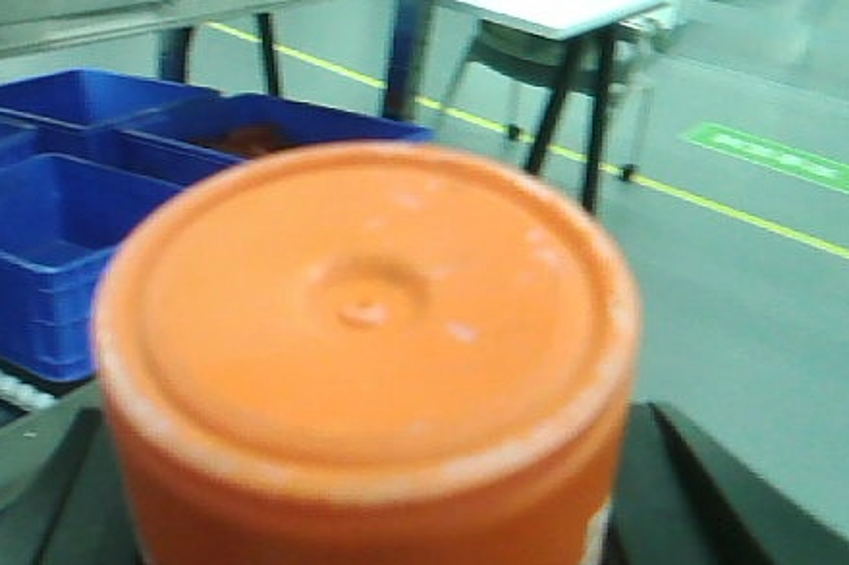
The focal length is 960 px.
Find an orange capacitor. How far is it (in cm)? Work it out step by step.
Location: (363, 338)
Edge pixels: (109, 423), (624, 423)
Size in the image = 624 - 109 = 515 px
Physical size: about 4.2 cm
Depth = focal length * physical size / size in the image = 960 * 4.2 / 515 = 7.8 cm
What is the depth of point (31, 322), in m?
1.196
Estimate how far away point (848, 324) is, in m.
2.060
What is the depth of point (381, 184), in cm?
9.5
